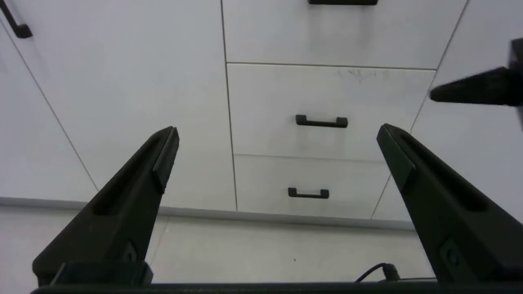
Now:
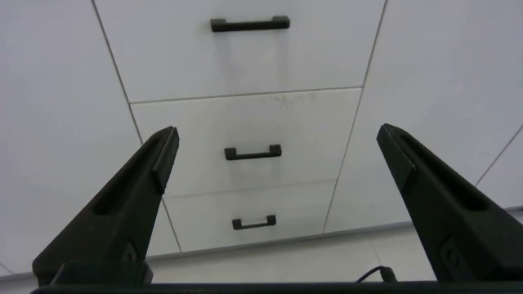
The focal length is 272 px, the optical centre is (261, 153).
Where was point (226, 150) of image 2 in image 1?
[297, 116]
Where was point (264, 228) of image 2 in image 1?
[317, 200]
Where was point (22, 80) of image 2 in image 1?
[153, 34]
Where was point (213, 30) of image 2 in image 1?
[309, 2]
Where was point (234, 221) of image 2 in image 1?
[289, 189]
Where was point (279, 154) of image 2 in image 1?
[344, 126]
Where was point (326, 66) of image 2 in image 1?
[404, 45]
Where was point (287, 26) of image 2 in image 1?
[374, 3]
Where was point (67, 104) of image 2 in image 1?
[179, 57]
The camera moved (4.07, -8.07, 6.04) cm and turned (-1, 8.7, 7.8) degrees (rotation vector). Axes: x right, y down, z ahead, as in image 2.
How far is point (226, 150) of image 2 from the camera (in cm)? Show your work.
In image 1: (297, 116)
Lens distortion: small
Corrected for the turn = (297, 116) rotated by (1, -8.7, -7.8) degrees = (250, 110)
Shift in y = 110 - 150 = -40 px
Pixels from centre = 110 - 153 = -43 px
Depth = (focal length × move down - pixels from centre × move ahead) / shift = (272 × (-8.07) - (-43) × 6.04) / (-40) = (-2195.04 - (-259.72)) / (-40) = -1935.32 / (-40) = 48.4 cm
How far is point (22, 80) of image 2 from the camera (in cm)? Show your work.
In image 1: (153, 34)
Lens distortion: small
Corrected for the turn = (153, 34) rotated by (1, -8.7, -7.8) degrees = (83, 38)
Shift in x = 83 - 22 = 61 px
Pixels from centre = 83 - 261 = -178 px
Depth = (focal length × move right - pixels from centre × move ahead) / shift = (272 × 4.07 - (-178) × 6.04) / 61 = (1107.04 - (-1075.12)) / 61 = 2182.16 / 61 = 35.8 cm
